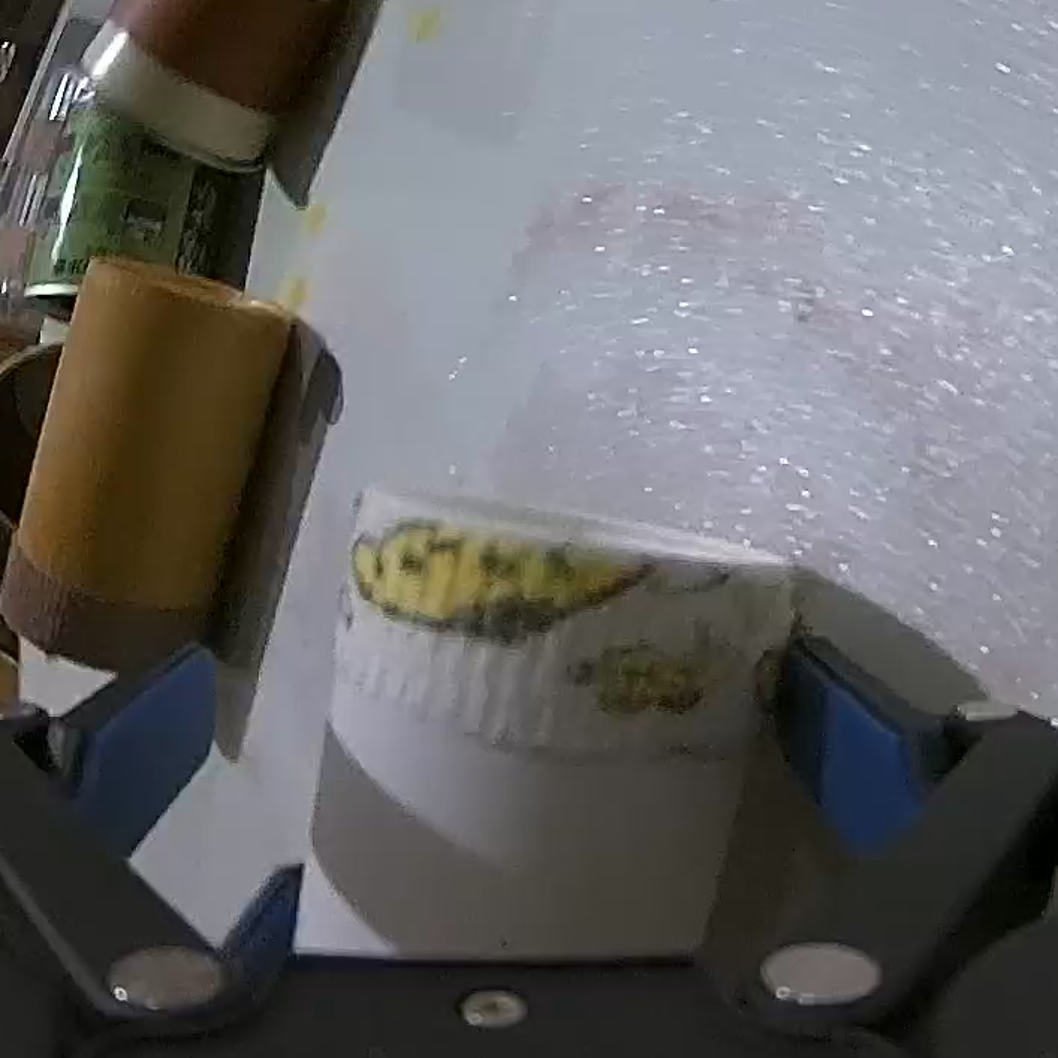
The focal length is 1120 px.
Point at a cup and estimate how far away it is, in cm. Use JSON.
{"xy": [555, 692], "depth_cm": 12.8}
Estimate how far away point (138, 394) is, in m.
0.317
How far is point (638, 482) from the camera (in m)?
0.203
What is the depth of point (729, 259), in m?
0.194
